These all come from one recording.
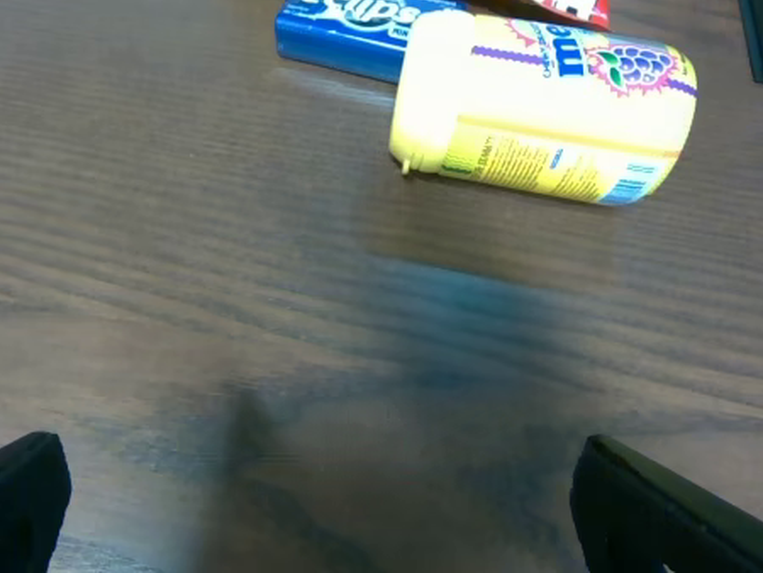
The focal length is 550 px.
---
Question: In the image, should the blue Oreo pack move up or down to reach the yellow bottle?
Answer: Down

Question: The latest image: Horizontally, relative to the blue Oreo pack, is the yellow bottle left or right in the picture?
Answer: Right

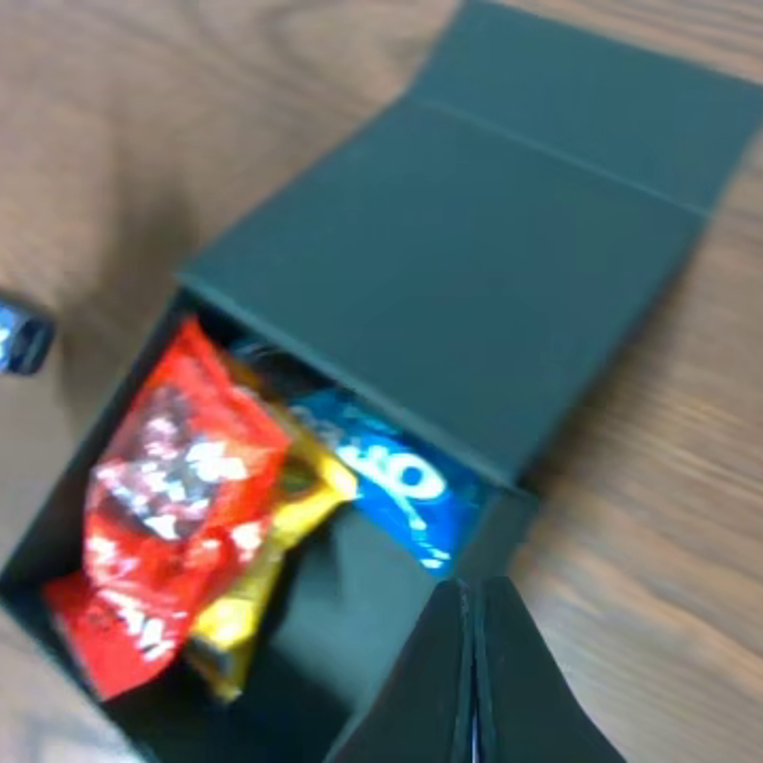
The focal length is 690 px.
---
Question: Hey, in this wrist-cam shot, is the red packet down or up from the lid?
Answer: Down

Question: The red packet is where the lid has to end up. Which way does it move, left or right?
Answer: Left

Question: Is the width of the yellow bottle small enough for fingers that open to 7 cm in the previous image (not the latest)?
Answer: Yep

